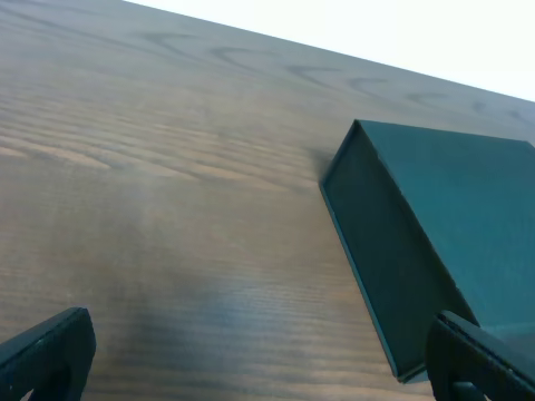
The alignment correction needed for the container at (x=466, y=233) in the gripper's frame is 13.8 cm to the right and 5.1 cm down.
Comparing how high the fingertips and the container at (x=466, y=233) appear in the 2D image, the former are lower.
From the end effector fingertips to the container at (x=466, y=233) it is 19.8 cm.
